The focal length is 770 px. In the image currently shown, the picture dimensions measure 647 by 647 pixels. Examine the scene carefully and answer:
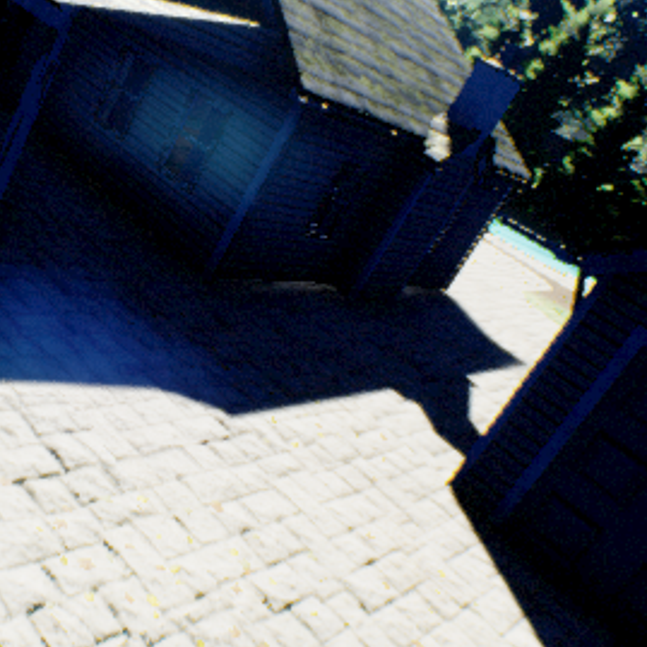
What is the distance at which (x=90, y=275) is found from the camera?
10333 millimetres

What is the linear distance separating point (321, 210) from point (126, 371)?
23.5 ft

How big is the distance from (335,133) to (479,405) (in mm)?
5362

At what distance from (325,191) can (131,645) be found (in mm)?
9720

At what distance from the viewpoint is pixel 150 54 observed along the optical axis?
13.3 m

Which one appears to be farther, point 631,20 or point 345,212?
point 631,20

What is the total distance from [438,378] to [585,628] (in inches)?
219

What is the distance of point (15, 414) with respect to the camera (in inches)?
270

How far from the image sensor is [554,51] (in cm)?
5304

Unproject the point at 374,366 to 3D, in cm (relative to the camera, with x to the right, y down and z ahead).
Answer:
(72, 65, 1337)

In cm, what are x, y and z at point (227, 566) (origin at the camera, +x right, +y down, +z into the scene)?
(-88, 207, 690)

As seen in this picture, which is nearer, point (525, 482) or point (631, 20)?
point (525, 482)

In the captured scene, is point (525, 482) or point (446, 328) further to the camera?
point (446, 328)

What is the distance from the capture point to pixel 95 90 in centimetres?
1398

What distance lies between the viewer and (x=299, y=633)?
6.75m

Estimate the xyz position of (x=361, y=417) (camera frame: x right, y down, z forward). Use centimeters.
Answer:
(43, 125, 1130)

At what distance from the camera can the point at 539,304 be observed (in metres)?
27.1

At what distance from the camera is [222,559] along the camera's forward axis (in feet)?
22.8

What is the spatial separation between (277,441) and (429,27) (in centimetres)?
1173

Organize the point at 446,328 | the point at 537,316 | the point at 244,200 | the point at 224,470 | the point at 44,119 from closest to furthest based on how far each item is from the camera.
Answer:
the point at 224,470 → the point at 244,200 → the point at 44,119 → the point at 446,328 → the point at 537,316

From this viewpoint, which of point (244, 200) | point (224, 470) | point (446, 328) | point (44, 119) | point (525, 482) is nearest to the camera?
point (224, 470)

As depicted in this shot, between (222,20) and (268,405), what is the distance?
532 cm

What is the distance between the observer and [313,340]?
42.4ft
